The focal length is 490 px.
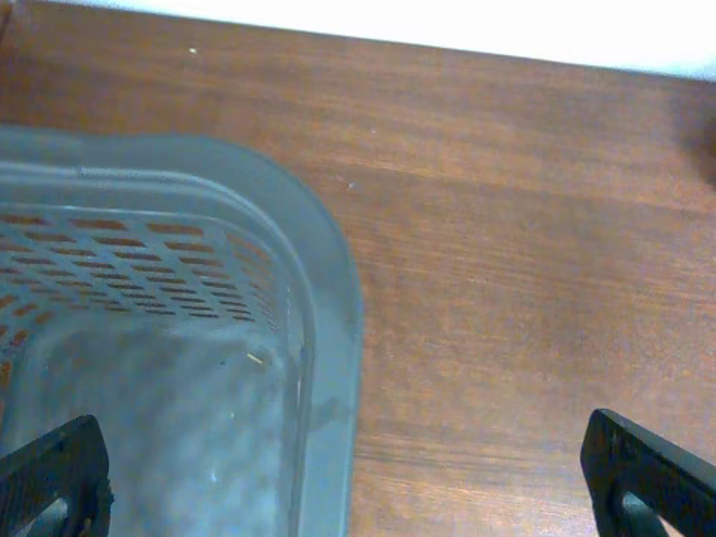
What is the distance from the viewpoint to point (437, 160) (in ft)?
1.602

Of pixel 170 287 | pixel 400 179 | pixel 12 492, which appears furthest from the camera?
pixel 400 179

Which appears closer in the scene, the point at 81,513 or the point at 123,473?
the point at 81,513

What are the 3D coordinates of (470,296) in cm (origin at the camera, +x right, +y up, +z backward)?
(10.5, -2.6, -45.4)

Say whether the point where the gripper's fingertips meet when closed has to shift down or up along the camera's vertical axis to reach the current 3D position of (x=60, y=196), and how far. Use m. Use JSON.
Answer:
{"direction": "up", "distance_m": 0.063}

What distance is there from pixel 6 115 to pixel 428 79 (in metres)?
0.440

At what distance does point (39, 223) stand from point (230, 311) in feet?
0.551

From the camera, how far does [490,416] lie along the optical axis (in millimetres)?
427

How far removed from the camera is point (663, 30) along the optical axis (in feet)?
1.508

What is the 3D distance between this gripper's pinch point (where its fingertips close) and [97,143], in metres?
0.152

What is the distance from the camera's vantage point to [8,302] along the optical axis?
1.192ft

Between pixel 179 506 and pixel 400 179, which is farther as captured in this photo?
pixel 400 179

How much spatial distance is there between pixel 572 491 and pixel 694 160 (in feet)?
1.148

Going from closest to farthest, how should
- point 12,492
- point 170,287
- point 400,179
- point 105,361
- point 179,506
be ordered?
point 12,492
point 170,287
point 179,506
point 105,361
point 400,179

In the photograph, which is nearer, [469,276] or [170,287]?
[170,287]

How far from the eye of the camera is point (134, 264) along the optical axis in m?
0.279

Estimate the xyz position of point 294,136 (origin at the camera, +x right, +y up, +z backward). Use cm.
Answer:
(-6.5, 13.4, -49.1)

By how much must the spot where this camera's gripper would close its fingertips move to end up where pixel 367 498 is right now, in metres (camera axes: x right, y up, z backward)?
(0.011, -0.161, -0.313)

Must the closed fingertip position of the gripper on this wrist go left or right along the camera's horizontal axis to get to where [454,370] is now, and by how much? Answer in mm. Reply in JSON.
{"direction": "right", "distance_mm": 89}

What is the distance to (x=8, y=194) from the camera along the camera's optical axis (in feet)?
0.632

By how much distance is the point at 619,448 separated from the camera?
81 millimetres

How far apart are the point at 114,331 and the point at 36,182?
0.267 m

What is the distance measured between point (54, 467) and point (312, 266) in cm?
10.2

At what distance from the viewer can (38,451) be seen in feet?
0.255

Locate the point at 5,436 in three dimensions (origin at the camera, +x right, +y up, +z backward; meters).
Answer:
(-0.292, -0.139, -0.391)

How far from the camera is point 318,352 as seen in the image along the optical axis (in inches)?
6.37

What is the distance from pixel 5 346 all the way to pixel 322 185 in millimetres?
308
